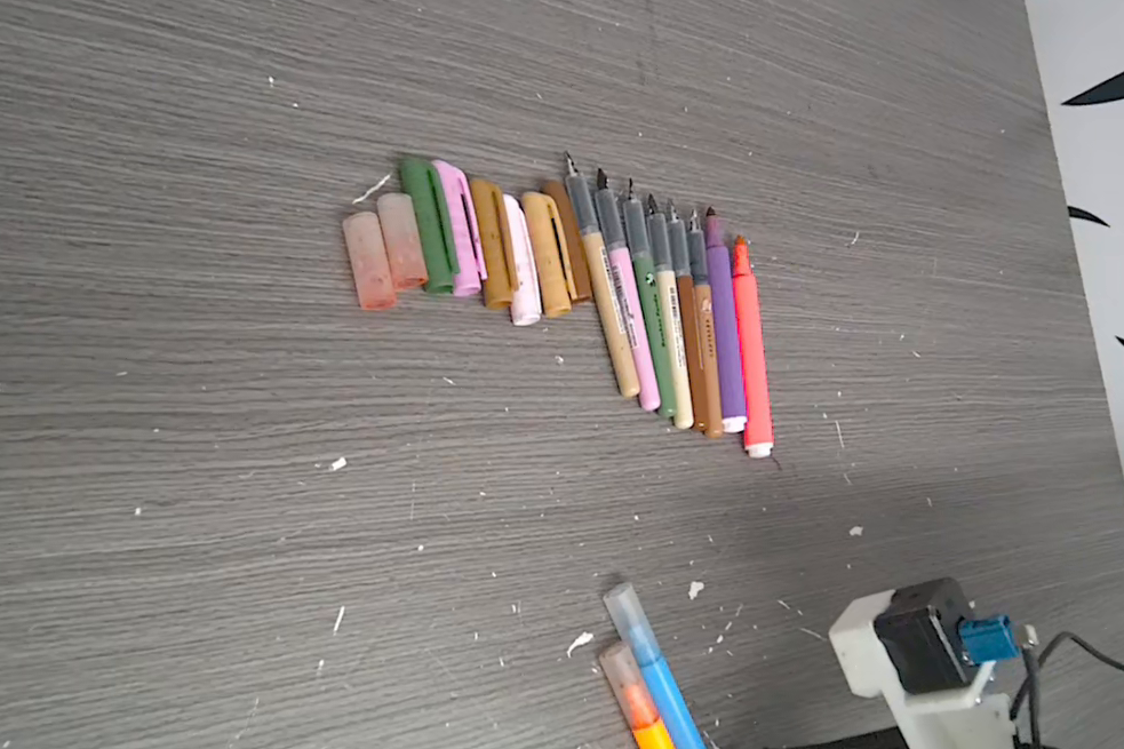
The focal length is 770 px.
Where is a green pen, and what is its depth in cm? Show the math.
Position in the image: (629, 210)
Edges: (627, 186), (671, 405)
Apparent span = √((671 - 627)² + (405 - 186)²) = 223 px
Actual span ≈ 11.4 cm
Depth = focal length × actual span / apparent span = 770 × 11.4 / 223 = 39.4 cm
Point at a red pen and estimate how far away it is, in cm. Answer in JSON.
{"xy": [758, 439], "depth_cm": 43.0}
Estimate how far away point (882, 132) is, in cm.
57.5
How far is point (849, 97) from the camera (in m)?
0.560
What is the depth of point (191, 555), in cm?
27.9
